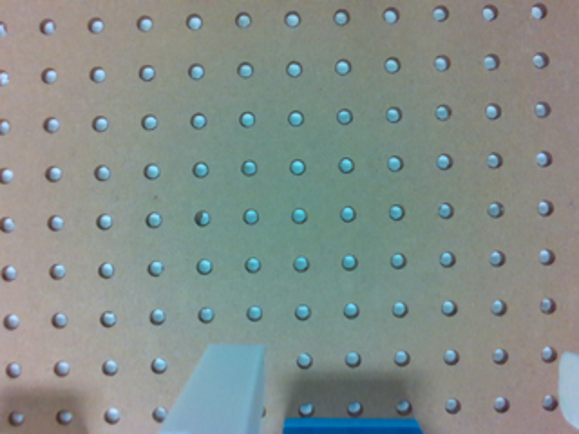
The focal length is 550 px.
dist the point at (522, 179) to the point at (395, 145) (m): 0.068
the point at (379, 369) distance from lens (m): 0.292
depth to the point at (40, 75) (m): 0.291
